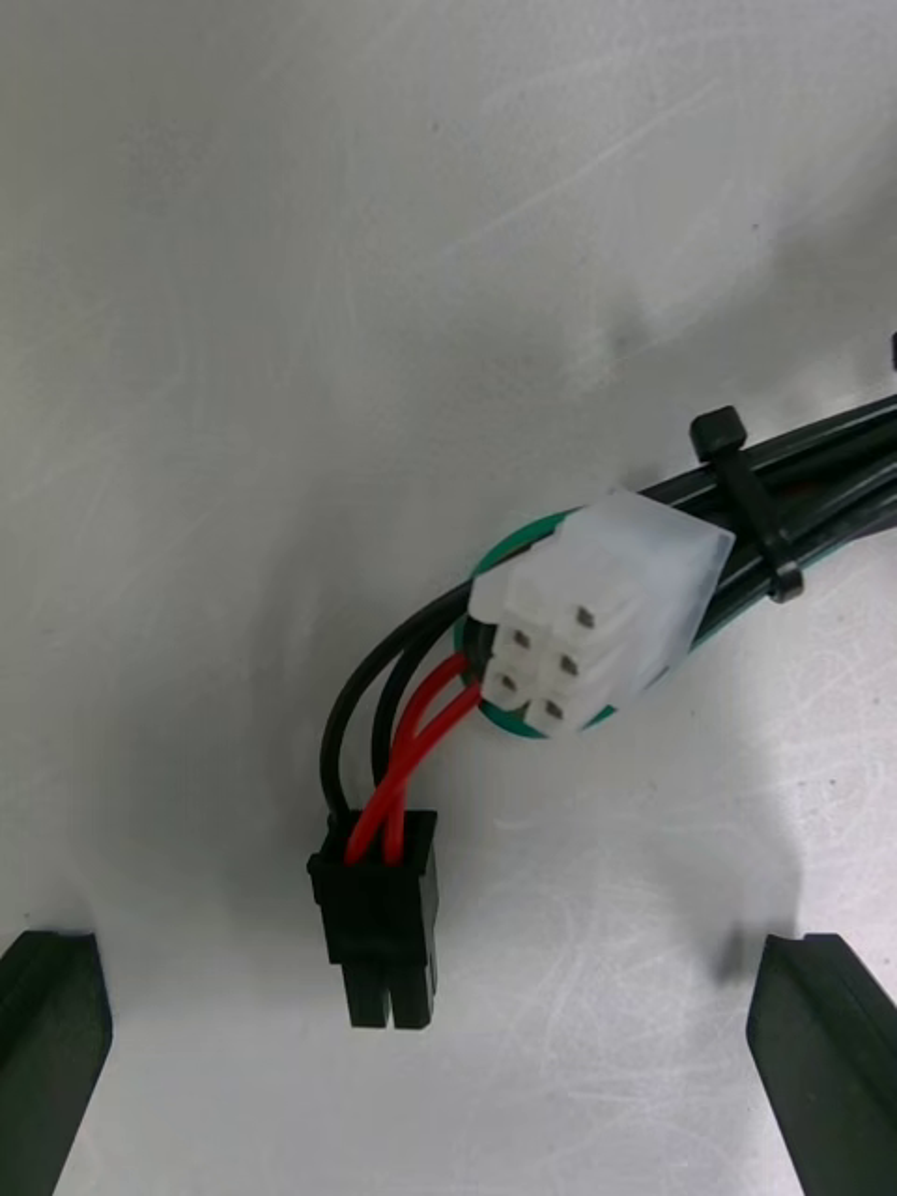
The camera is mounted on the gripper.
If the black plug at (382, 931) were nudged slightly leftward in the image, would it get farther sideways from the white multi-pin housing? Return JSON.
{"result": "yes"}

Suppose the black plug leans over sideways onto the white multi-pin housing. Which side of the black plug should be propped, right or left, camera's view? Return JSON.
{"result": "right"}

